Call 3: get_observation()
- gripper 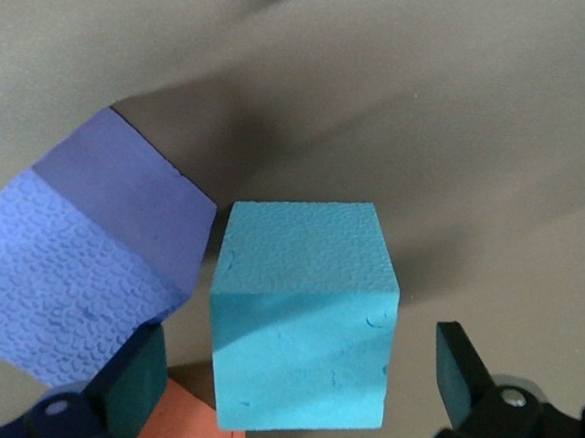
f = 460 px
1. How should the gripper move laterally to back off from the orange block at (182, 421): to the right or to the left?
Right.
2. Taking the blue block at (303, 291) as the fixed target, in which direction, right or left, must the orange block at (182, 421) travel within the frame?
Right.
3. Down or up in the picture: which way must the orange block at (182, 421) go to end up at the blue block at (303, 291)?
Up.
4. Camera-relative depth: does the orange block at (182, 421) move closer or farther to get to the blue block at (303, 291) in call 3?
Closer.
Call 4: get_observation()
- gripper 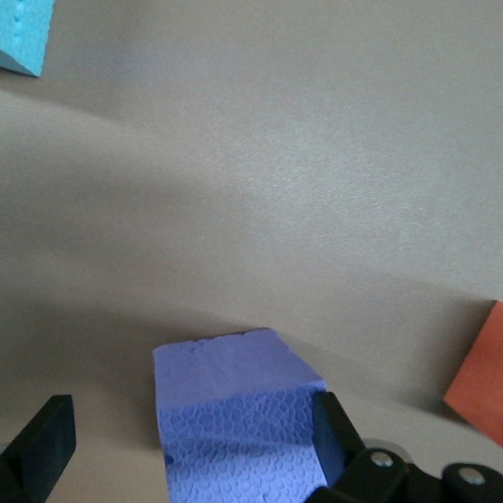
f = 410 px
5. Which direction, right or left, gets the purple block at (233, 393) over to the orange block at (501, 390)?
Right.
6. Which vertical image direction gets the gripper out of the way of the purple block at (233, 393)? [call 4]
Down.
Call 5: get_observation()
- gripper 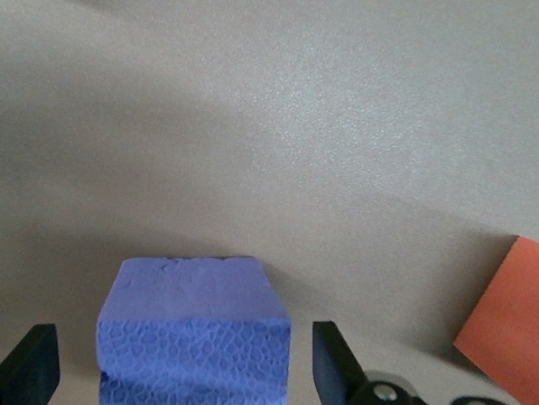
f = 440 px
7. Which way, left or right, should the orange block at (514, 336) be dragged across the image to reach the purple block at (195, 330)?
Left.
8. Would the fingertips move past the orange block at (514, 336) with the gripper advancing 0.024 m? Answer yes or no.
Yes.
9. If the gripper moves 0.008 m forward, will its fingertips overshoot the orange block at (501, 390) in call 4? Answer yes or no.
No.
